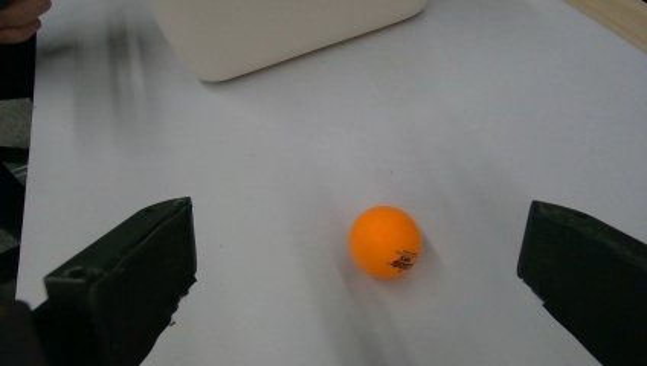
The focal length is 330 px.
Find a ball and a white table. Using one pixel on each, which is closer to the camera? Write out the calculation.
Ball: pixel (385, 243), depth ~ 17.1 cm
White table: pixel (305, 153), depth ~ 25.2 cm
Compare the depths: 17.1 < 25.2
Answer: ball
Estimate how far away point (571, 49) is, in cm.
27.6
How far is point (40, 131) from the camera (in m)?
0.30
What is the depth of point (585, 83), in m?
0.26
